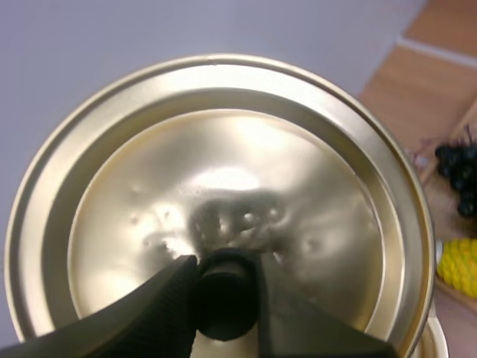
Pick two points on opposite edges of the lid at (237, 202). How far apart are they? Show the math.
True size ≈ 16.4 cm
Edge pixels: (20, 190), (428, 213)
Size in pixels = sqrt((428 - 20)^2 + (213 - 190)^2) = 409 px
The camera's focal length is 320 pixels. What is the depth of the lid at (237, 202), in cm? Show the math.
Distance from the camera = focal length * true size / size in pixels = 320 * 16.4 / 409 = 12.8 cm
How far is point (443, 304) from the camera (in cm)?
36.6
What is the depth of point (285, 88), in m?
0.120
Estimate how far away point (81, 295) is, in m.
0.137
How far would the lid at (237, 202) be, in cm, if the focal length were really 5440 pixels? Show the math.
Distance from the camera = focal length * true size / size in pixels = 5440 * 16.4 / 409 = 218.1 cm
